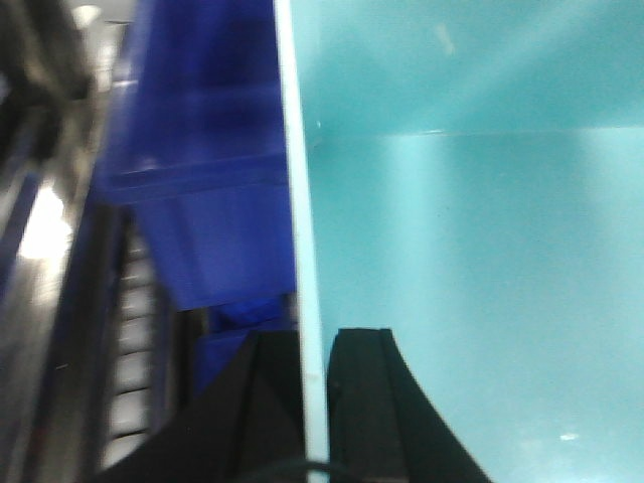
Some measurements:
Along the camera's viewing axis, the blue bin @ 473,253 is 22.0cm out.
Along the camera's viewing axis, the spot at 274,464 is 7.7cm out.
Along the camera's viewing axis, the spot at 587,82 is 24.0cm out.
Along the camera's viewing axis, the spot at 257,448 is 8.1cm out.
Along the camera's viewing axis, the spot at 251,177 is 31.5cm out.
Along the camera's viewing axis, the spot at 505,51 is 23.7cm out.
